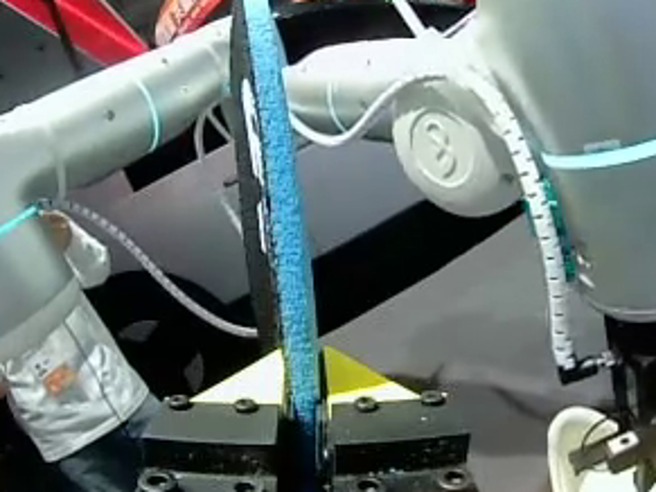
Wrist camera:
Work out how far point <337, 7> is from the camera's viewpoint. Report lengths in metres. Just the number.
2.54

Which is farther from the spot the photo was taken from, point <28, 484> or point <280, 159>?
point <28, 484>

How much further away from here is point <309, 21> than point <226, 445> in metres? Just the number.
2.46

Please tell me the depth of point <217, 240> as seen from the camera. Report lengths in metres. Just the number.
2.65

How far into the scene is point <510, 434>, counting from the camera in metres? Just the number.
0.50

